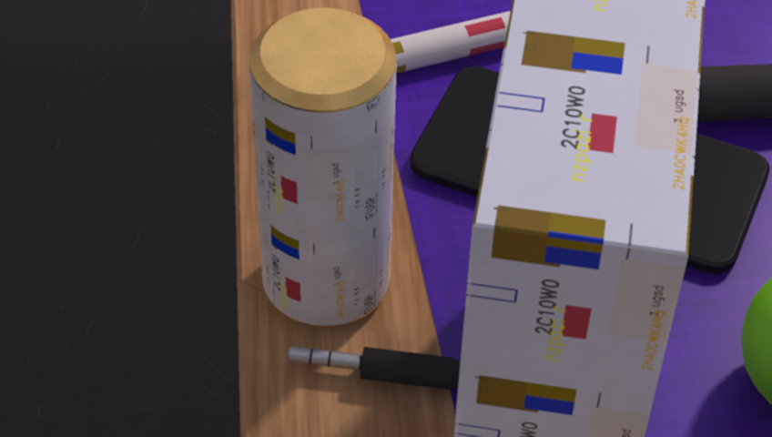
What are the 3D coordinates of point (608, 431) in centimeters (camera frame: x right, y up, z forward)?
(6.8, -6.5, 51.3)

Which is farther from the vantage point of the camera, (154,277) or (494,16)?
(154,277)

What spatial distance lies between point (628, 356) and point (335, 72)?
0.560ft

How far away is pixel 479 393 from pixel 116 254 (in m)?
1.467

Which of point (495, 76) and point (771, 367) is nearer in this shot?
point (771, 367)

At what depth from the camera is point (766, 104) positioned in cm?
75.5

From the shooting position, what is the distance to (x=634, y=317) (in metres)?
0.469

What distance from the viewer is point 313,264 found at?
0.656 m

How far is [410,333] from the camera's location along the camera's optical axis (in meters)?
0.690

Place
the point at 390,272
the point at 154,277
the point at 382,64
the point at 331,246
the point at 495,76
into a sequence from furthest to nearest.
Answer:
the point at 154,277, the point at 495,76, the point at 390,272, the point at 331,246, the point at 382,64

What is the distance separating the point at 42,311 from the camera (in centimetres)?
188.1

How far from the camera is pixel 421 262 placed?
0.714 m

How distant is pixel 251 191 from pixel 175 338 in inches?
45.05

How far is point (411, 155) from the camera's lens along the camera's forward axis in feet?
2.442

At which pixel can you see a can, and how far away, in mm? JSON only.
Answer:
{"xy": [324, 163], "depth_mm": 611}

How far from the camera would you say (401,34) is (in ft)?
2.642

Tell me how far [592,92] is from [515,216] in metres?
0.053

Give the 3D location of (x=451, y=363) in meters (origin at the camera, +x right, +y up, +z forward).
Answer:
(0.026, -0.057, 0.664)
